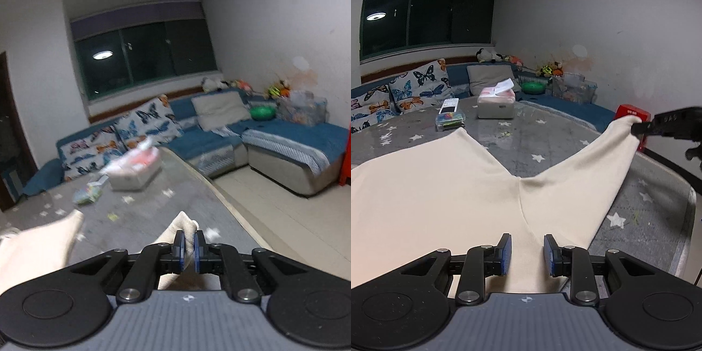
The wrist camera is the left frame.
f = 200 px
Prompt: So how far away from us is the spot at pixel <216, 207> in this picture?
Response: approximately 0.31 m

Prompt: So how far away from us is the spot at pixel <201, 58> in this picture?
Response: approximately 2.78 m

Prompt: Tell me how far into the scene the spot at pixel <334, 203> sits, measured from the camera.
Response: approximately 1.06 m

